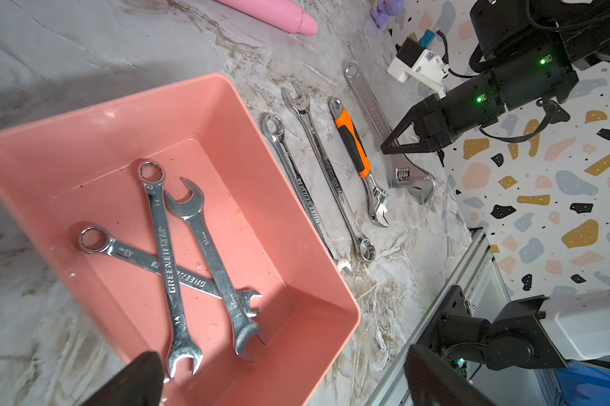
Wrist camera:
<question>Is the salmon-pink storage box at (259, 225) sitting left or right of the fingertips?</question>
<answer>Left</answer>
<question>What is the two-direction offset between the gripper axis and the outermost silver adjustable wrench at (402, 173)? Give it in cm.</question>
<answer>21.2cm right; 5.5cm down</answer>
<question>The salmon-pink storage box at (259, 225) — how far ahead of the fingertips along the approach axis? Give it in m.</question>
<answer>Approx. 0.170m</answer>
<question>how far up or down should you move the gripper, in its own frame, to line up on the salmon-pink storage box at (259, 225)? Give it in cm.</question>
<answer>4.0cm down</answer>
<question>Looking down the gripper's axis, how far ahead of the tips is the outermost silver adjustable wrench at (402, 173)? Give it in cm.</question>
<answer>Approx. 37.8cm</answer>
